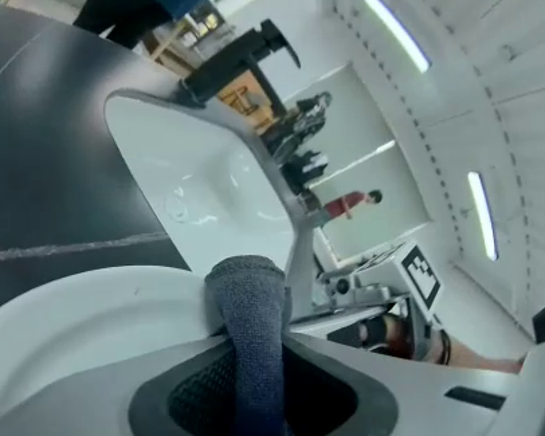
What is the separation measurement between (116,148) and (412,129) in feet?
15.065

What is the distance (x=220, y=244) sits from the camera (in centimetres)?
43.9

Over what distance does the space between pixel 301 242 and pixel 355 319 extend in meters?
0.384

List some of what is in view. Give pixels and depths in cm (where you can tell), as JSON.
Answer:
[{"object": "dark knitted cloth", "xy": [244, 294], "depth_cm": 8.5}, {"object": "white plate", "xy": [44, 348]}]

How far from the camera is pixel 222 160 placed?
1.668 ft

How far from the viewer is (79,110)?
10.6 cm

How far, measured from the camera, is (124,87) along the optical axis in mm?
163

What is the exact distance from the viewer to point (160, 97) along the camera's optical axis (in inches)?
8.77

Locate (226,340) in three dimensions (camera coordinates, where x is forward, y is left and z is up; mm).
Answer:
(80, 20, -55)

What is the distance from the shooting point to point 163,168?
35.2 centimetres

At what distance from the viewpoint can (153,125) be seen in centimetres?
24.4

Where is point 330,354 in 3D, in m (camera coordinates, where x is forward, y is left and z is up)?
(0.076, -0.026, -0.058)

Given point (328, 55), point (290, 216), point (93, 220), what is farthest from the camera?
point (328, 55)

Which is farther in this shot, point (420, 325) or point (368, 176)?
point (368, 176)

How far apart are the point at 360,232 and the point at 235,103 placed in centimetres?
362.2

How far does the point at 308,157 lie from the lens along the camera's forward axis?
148.76 inches

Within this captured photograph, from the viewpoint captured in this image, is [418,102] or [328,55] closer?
[418,102]

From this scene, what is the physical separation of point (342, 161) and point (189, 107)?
4042 mm
